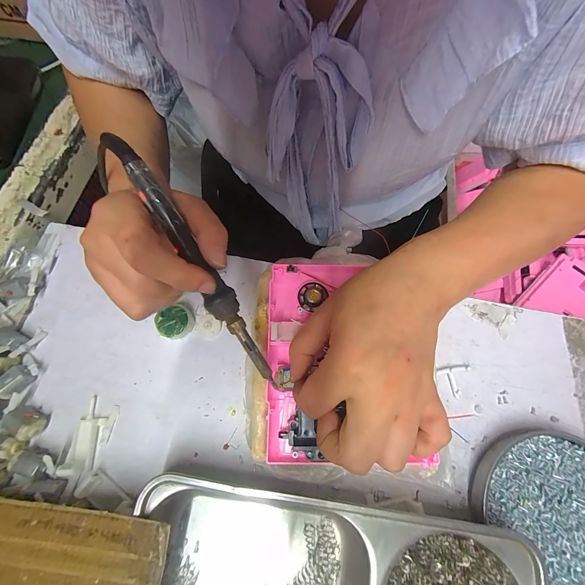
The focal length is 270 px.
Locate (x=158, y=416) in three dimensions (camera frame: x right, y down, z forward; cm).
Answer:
(-12.3, 11.3, 24.9)

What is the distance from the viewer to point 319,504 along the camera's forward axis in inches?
8.06

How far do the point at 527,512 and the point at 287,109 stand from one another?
0.373 metres

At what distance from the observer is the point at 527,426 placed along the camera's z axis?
254 mm

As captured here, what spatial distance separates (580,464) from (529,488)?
4.8cm

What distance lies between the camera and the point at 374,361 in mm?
152

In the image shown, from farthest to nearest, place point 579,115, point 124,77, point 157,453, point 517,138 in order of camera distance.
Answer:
1. point 124,77
2. point 157,453
3. point 517,138
4. point 579,115

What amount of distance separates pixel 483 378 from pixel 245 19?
34.8 cm

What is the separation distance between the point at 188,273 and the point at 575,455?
13.72 inches

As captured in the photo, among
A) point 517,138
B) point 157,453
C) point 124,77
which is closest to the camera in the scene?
point 517,138

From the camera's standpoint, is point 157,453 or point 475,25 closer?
point 475,25

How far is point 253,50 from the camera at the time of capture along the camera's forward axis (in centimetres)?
18.4

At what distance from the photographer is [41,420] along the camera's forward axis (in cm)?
23.6

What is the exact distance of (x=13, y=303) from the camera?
0.900 feet

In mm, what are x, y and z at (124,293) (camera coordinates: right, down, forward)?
(-107, 1, 172)

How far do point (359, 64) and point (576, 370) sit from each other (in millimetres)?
344

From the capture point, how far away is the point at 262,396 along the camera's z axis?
0.219 meters

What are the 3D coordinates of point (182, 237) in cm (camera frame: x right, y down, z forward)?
(-7.3, -3.7, 18.1)

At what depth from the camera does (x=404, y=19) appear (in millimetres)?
155

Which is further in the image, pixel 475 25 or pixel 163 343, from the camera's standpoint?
pixel 163 343

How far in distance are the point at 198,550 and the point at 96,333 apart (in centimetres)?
21.1

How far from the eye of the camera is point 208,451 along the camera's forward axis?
0.789 feet

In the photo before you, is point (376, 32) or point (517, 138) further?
point (517, 138)
